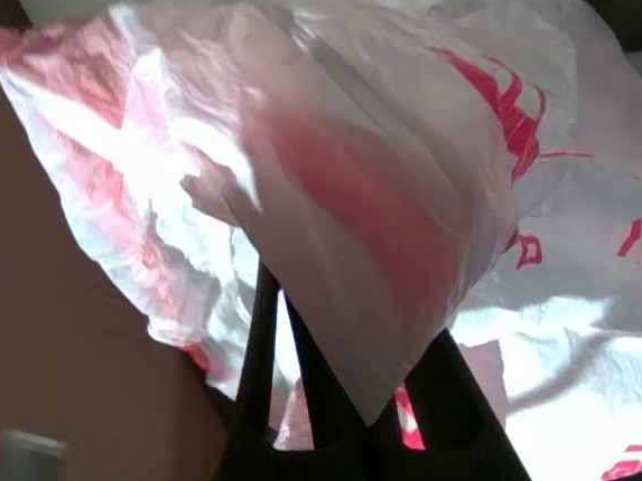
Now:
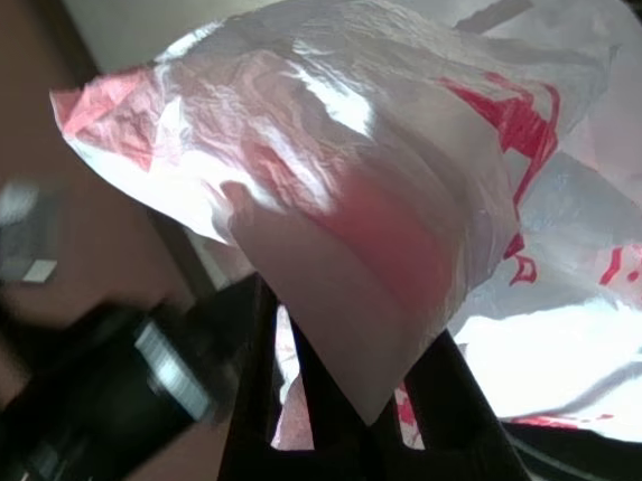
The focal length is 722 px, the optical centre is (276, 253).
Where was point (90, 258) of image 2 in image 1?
[32, 240]
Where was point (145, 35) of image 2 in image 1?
out of view
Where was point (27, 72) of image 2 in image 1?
out of view
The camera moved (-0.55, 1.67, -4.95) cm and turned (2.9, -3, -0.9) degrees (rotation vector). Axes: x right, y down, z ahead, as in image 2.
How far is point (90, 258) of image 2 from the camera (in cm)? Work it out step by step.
Match in image 1: (32, 240)
Lens distortion: small
Corrected for the turn = (32, 240) rotated by (-2.9, 3, 0.9) degrees = (73, 273)
Parallax in x = 73 − 90 = -17 px
Pixels from centre = 73 − 276 = -203 px
Depth = (focal length × move right − pixels from centre × move ahead) ÷ parallax = (722 × (-0.55) − (-203) × (-4.95)) ÷ (-17) = (-397.1 − 1004.85) ÷ (-17) = -1401.95 ÷ (-17) = 82.5 cm
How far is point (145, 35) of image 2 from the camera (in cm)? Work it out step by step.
Match in image 1: out of view, so can't triangulate
Estimated depth ≈ 77.1 cm
